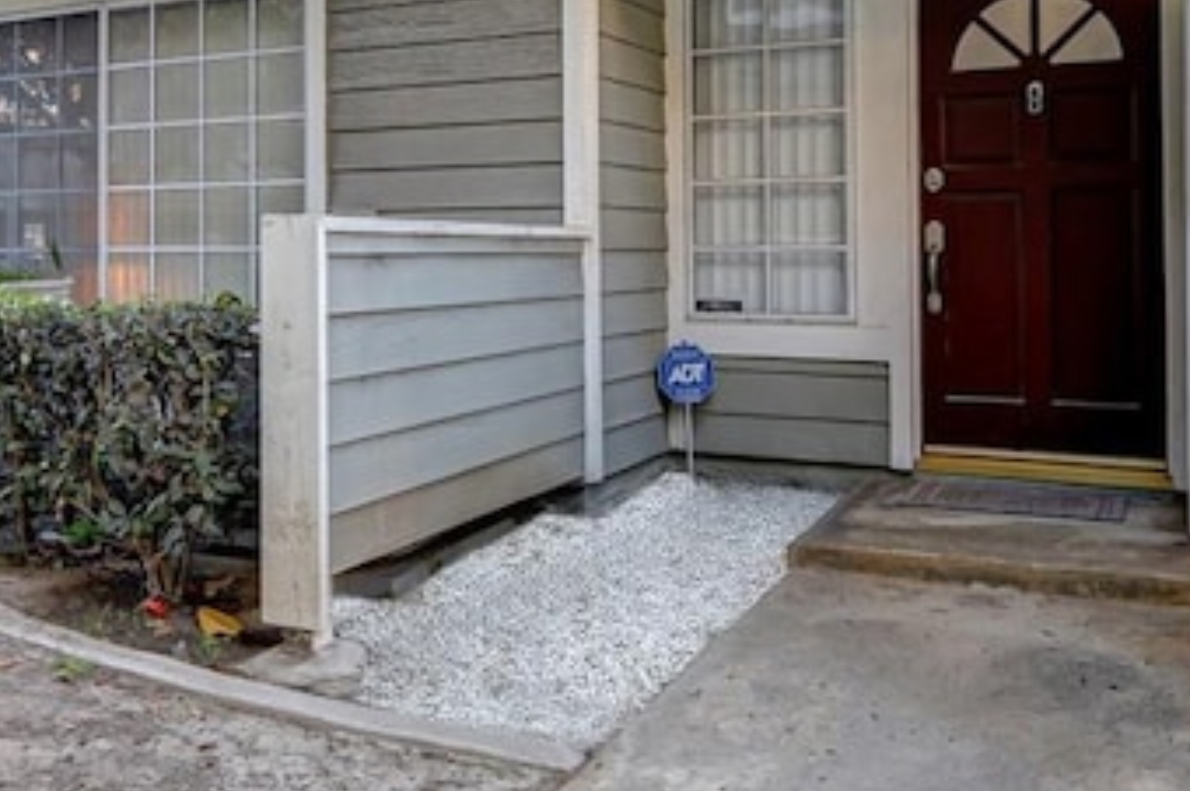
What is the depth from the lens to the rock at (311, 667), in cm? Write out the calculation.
Opposite edges: (239, 664), (361, 683)
True size parallel to the image plane ≈ 32.1 cm
Size in pixels = √((361 − 239)² + (683 − 664)²) = 123 px
Focal length ≈ 1280 px
Distance = focal length × true size ÷ size in pixels = 1280 × 32.1 ÷ 123 = 334.0 cm
